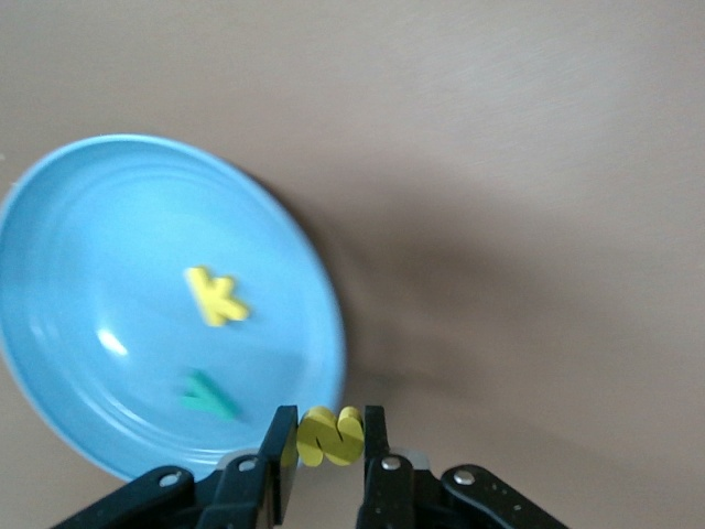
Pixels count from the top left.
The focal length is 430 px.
- Give the pixel coordinates of a blue plate.
- <100, 231>
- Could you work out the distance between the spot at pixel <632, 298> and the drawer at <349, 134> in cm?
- This photo doesn't show any drawer.
